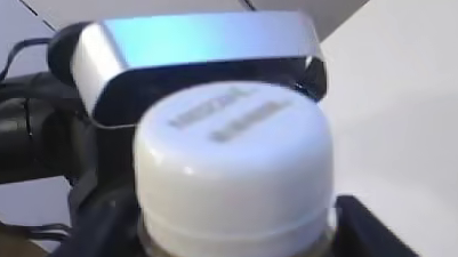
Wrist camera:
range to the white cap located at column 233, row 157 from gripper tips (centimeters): 3.6
